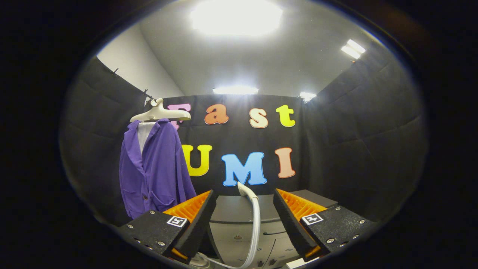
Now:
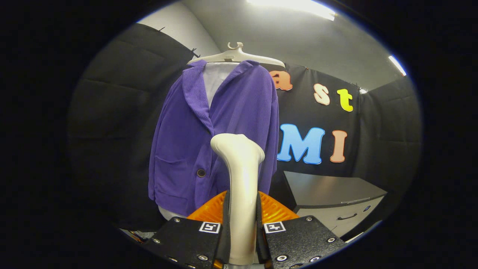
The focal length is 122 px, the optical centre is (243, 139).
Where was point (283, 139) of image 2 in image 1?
[226, 168]
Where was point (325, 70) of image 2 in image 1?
[278, 87]
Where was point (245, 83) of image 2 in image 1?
[157, 141]
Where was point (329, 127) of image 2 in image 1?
[271, 148]
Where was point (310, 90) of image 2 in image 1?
[246, 117]
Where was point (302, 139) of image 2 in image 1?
[243, 165]
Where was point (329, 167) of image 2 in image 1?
[280, 182]
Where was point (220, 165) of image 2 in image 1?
[150, 194]
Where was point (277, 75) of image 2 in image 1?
[214, 110]
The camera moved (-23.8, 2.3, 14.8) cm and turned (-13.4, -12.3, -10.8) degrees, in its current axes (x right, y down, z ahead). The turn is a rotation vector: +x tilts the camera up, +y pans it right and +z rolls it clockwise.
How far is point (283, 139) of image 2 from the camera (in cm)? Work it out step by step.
Same point in image 1: (226, 168)
Lens distortion: too large to triangulate
Estimated depth ≈ 81.3 cm
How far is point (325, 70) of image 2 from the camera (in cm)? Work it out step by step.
Same point in image 1: (278, 87)
Lens distortion: too large to triangulate
Estimated depth ≈ 205.9 cm
